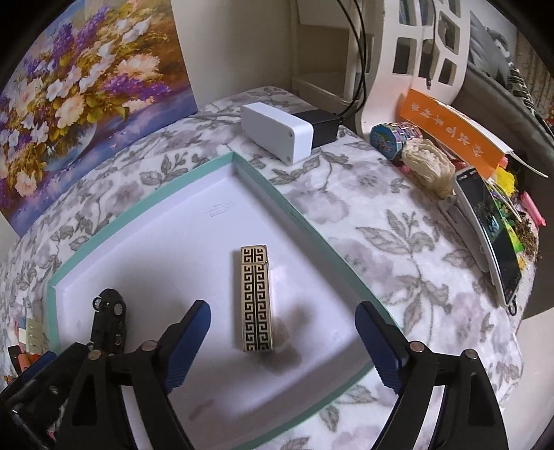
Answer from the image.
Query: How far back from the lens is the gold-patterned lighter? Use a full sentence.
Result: From the viewpoint of this photo, the gold-patterned lighter is 13.2 centimeters away.
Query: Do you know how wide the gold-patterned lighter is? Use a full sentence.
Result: The gold-patterned lighter measures 2.0 centimeters across.
